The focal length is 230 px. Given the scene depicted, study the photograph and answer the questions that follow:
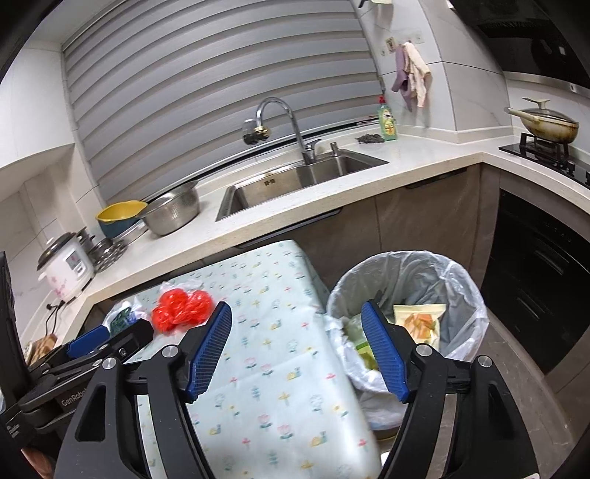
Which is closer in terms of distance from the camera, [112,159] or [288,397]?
[288,397]

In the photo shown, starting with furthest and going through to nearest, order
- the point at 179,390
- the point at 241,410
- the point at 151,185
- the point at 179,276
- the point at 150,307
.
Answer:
the point at 151,185
the point at 179,276
the point at 150,307
the point at 241,410
the point at 179,390

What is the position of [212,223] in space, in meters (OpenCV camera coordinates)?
(-0.248, -0.073, 0.648)

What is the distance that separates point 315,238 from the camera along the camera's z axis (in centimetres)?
62.0

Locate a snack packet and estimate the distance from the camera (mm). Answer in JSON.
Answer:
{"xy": [420, 321], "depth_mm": 371}

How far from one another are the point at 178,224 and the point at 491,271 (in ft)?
4.220

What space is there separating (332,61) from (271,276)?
1104mm

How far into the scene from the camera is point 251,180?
99.6 cm

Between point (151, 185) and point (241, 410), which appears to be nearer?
point (241, 410)

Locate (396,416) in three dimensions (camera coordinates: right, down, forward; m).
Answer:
(0.148, 0.250, 0.247)

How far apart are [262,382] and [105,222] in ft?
3.225

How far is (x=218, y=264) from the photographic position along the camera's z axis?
0.573 metres

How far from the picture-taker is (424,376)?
6.1 cm

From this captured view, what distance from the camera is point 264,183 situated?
0.996 m

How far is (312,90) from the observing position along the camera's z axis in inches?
36.75

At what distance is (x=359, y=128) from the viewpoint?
104.5 centimetres

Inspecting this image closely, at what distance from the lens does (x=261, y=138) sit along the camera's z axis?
709mm

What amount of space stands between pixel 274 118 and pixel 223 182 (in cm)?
39.9
